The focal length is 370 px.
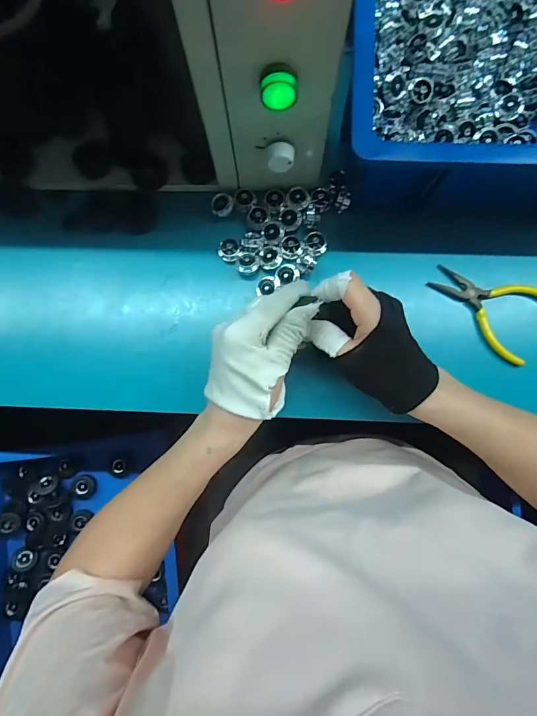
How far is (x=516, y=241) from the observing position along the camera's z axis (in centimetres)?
46.3

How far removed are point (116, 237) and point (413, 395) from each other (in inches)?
13.37

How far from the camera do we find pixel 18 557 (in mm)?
599

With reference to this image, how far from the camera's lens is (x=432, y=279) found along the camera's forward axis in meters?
0.396

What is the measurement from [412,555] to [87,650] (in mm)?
216

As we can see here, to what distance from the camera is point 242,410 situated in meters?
0.294

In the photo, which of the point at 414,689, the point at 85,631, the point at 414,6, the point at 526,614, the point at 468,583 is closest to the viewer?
the point at 414,689

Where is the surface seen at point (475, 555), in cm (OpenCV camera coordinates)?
(12.5, 11.9, 22.5)

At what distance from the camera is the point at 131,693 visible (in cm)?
20.3

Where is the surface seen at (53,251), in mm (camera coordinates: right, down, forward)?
(-233, -115, 405)

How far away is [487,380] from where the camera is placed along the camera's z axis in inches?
15.51

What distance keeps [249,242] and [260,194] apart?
5.4 cm

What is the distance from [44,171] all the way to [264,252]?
0.257 metres

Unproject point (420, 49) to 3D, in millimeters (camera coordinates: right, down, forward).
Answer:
(154, -312, 378)

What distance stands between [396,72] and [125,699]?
539 millimetres

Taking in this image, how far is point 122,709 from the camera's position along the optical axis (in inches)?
7.63

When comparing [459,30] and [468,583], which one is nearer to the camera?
[468,583]

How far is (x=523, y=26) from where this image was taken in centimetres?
39.7

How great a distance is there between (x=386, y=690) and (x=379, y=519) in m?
0.113

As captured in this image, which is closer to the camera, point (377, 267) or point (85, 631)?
point (85, 631)

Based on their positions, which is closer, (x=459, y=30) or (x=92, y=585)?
(x=92, y=585)

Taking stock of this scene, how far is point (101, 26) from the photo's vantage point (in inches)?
14.48

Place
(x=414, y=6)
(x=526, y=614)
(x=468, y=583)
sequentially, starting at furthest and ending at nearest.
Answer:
(x=414, y=6) > (x=468, y=583) > (x=526, y=614)
